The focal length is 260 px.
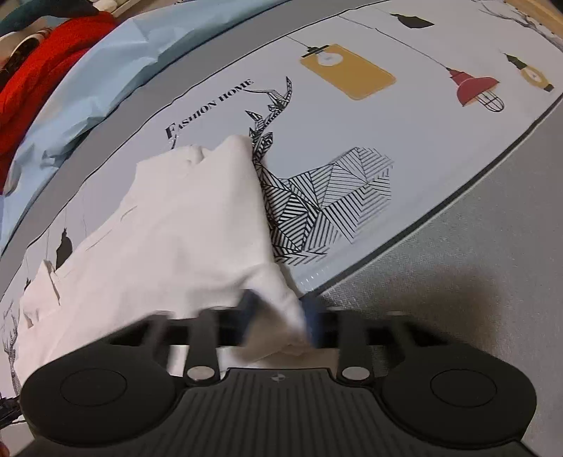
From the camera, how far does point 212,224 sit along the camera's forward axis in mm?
176

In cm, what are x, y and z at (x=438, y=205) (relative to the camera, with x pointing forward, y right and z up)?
(16.9, 11.6, 2.3)

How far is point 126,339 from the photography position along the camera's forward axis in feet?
0.24

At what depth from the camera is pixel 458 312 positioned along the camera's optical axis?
0.14 m

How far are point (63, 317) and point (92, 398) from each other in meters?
0.34

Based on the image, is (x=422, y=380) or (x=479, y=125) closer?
(x=422, y=380)

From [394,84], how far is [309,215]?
170 mm

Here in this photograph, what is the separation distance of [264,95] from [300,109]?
5.5 centimetres

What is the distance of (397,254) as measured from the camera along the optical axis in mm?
167

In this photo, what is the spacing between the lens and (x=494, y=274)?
13.7 centimetres

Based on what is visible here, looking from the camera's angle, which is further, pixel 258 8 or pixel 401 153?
pixel 258 8

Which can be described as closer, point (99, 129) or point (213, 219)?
point (213, 219)

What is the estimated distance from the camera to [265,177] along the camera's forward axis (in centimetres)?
22.3

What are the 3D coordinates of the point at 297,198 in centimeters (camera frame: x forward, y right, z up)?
(20.7, 1.4, 3.0)

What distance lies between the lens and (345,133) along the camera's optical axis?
0.21 metres

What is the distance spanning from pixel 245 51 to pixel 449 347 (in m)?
0.41

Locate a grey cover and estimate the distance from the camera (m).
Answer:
(474, 281), 0.142 m

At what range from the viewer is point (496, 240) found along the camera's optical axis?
14.4 cm
